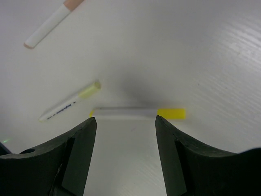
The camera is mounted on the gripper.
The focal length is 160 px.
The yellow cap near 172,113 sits eighteen centimetres from the camera.
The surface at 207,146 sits eight centimetres from the camera.
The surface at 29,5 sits twenty-three centimetres from the camera.
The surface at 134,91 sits twenty centimetres from the camera.
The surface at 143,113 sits twenty centimetres from the camera.
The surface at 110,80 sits twenty-one centimetres from the camera.
